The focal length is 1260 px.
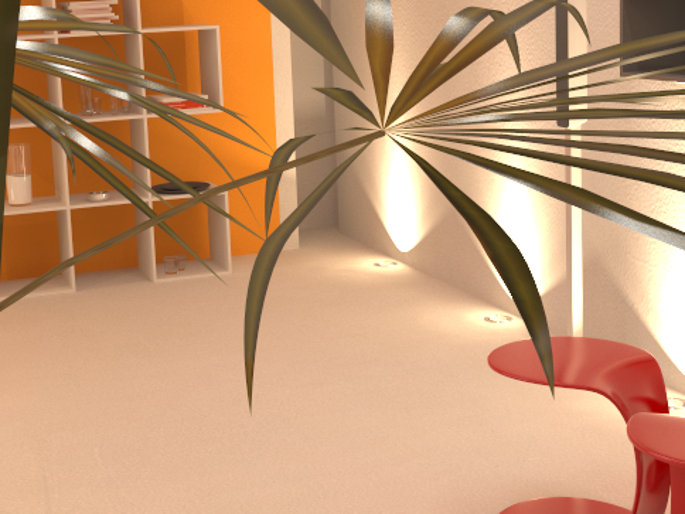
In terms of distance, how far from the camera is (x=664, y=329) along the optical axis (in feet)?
14.1

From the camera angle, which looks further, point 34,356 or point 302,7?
point 34,356

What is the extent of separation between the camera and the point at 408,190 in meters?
6.12

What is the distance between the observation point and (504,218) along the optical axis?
5245 millimetres

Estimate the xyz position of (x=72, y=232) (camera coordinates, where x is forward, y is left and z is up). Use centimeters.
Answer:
(623, 135, 12)

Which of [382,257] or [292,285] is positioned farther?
[382,257]

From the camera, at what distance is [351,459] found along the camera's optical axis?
12.3 feet

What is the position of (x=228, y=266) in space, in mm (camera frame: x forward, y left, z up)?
(6146, 560, -48)

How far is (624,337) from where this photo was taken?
4522 millimetres

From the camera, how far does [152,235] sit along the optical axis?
597 centimetres

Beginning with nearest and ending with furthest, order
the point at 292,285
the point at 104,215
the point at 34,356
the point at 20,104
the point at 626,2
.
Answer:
1. the point at 20,104
2. the point at 626,2
3. the point at 34,356
4. the point at 292,285
5. the point at 104,215

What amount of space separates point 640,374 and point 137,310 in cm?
290

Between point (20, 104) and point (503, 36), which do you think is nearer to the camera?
point (503, 36)

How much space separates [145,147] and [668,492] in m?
3.42

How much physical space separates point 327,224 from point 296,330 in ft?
7.22

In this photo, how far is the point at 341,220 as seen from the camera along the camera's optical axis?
7.03 m

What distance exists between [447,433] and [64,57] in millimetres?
2379

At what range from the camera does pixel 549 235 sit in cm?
492

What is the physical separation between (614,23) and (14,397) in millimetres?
2453

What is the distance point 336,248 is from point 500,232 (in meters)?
5.74

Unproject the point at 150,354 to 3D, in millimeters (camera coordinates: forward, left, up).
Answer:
(4847, 743, -378)

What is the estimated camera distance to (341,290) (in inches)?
226

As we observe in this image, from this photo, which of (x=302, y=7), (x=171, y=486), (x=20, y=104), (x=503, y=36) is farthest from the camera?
(x=171, y=486)
